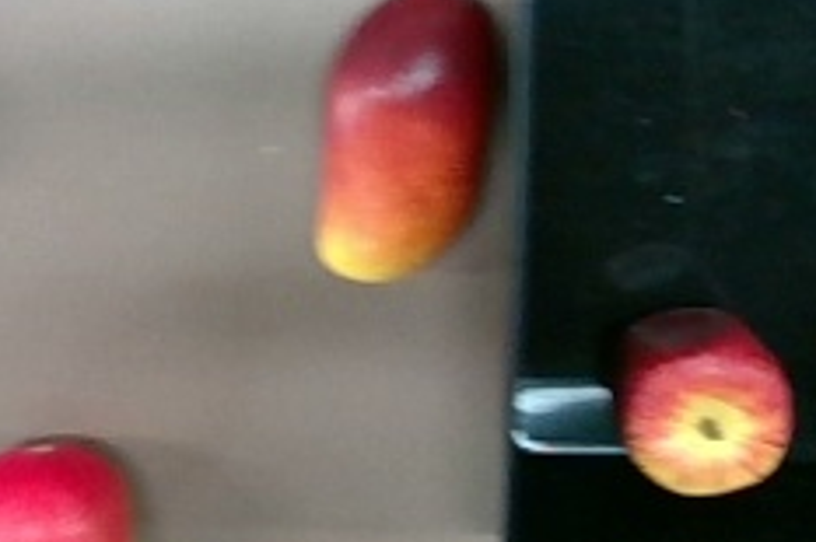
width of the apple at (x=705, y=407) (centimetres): 6
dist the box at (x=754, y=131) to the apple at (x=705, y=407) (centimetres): 11
